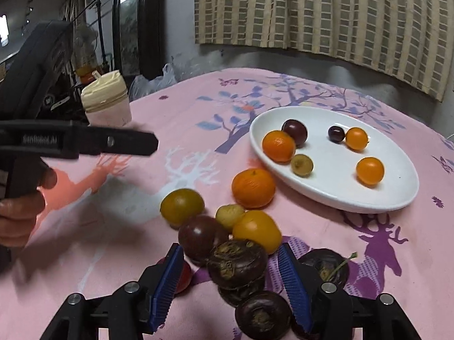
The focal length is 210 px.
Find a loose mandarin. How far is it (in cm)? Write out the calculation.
Position in the image: (253, 188)
Endpoints: (231, 188), (275, 188)
Apparent span = 275 - 231 = 44 px
Real span ~ 4.5 cm
Distance = focal length * real span / apparent span = 210 * 4.5 / 44 = 21.5 cm
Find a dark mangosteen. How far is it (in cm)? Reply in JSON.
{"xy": [236, 263], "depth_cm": 12.5}
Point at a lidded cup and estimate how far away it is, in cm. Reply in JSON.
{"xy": [105, 103], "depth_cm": 25.7}
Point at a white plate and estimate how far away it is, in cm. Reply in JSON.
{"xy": [392, 181], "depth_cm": 23.3}
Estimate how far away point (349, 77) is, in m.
0.796
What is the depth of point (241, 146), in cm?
29.0
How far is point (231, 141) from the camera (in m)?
0.307
